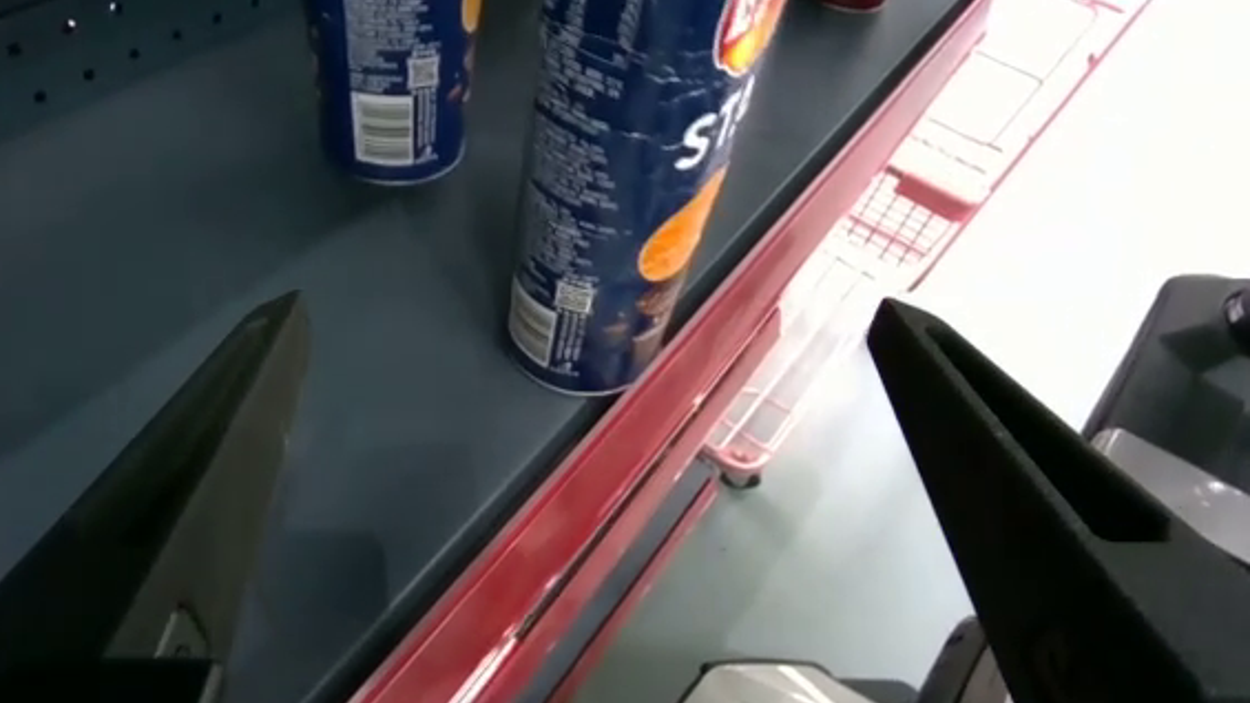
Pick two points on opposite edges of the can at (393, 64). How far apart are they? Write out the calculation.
Physical span ≈ 6.8 cm
Opposite edges: (315, 64), (472, 64)
Span in pixels = 472 - 315 = 157 px
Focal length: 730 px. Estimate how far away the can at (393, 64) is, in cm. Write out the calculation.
Distance = focal length * physical span / span in pixels = 730 * 6.8 / 157 = 31.6 cm
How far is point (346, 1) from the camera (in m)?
0.287
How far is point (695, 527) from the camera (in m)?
1.264
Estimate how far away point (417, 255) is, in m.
0.326
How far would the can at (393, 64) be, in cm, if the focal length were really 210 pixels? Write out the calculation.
Distance = focal length * physical span / span in pixels = 210 * 6.8 / 157 = 9.1 cm
